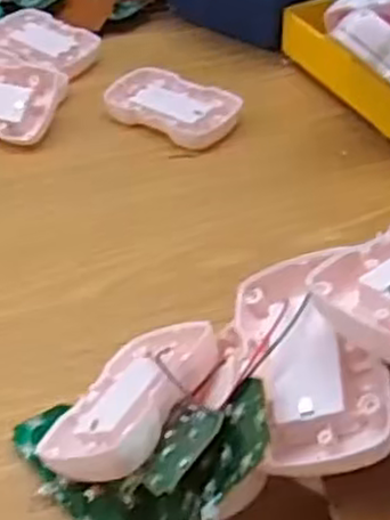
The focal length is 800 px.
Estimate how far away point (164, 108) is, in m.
0.54
